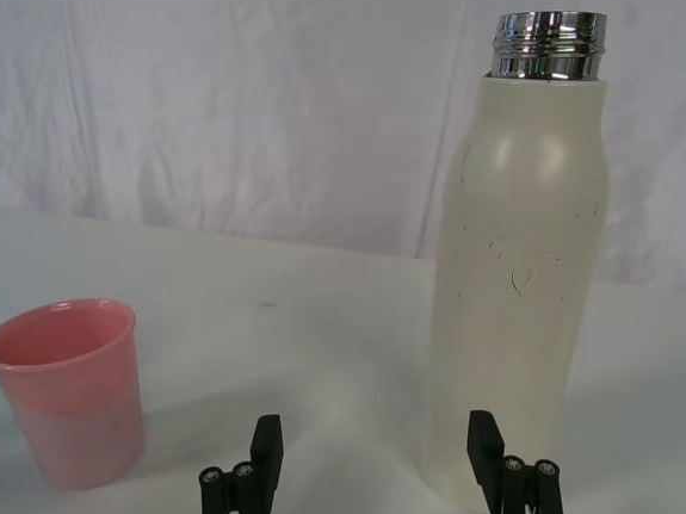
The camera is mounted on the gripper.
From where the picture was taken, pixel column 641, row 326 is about four hundred five millimetres away.
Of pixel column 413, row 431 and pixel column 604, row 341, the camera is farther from pixel column 604, row 341.
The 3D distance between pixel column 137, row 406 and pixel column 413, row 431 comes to one hundred sixty millimetres.
